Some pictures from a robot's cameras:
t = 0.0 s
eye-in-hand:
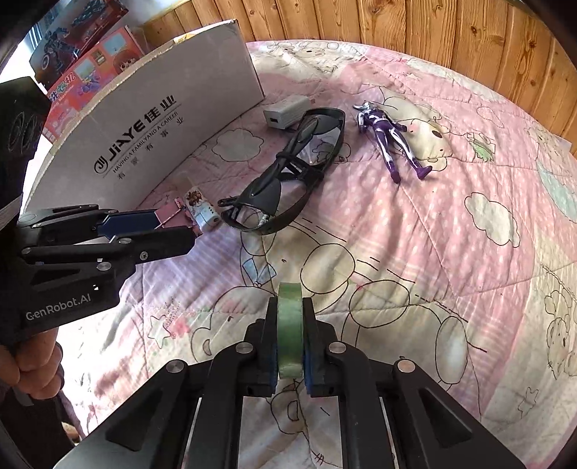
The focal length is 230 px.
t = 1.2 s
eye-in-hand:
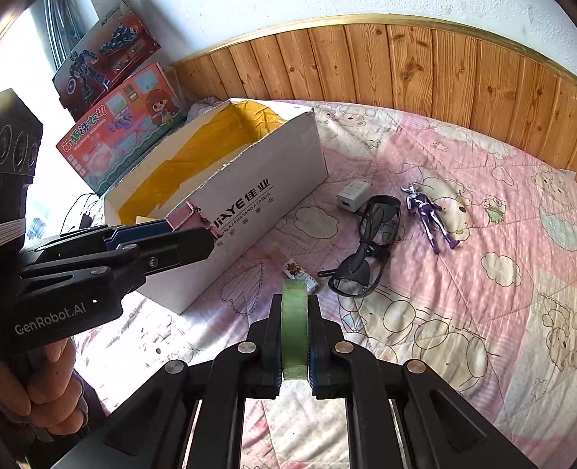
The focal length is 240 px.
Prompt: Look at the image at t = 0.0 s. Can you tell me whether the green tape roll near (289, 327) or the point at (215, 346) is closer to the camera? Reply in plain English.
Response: Going with the green tape roll near (289, 327).

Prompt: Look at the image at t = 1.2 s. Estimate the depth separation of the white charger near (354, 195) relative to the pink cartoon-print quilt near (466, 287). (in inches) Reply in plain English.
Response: The white charger near (354, 195) is 3.8 in farther back.

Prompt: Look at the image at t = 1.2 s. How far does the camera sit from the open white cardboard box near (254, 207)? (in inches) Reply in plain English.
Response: Depth: 11.0 in.

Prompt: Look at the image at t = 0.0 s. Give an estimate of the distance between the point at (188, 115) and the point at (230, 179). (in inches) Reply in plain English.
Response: Around 4.0 in, point to point.

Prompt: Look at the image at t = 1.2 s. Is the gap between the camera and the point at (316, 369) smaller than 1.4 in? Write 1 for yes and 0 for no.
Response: 0

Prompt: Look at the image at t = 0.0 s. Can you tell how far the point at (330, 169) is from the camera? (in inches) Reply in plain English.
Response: That's 7.0 in.

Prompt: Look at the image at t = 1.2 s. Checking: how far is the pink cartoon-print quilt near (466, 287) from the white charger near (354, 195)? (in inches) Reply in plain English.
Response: My estimate is 6.9 in.

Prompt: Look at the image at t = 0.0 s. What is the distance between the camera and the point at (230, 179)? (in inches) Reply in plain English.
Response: The point at (230, 179) sits about 7.7 in away.

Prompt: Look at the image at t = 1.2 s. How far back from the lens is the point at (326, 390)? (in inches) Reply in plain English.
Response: 2.5 in from the camera.

